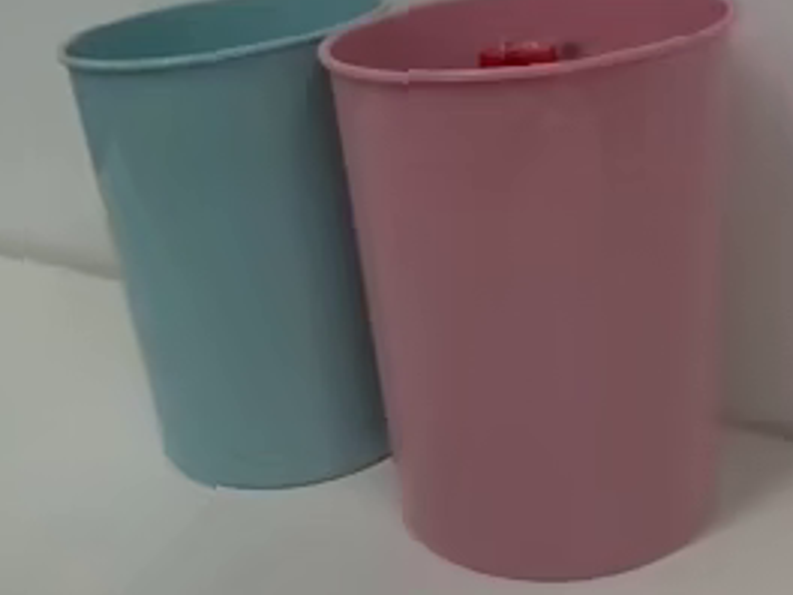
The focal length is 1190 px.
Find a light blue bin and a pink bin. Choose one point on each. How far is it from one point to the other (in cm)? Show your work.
Light blue bin: pixel (217, 163), depth ≈ 52.3 cm
Pink bin: pixel (542, 295), depth ≈ 44.9 cm
Difference across the image ≈ 14.7 cm
Depth difference = 52.3 - 44.9 = 7.4 cm
Straight-line distance = √(difference across the image² + depth difference²) = √(14.7² + 7.4²) = 16.5 cm
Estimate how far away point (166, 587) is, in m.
0.549
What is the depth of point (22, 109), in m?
0.897
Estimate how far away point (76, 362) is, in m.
0.791
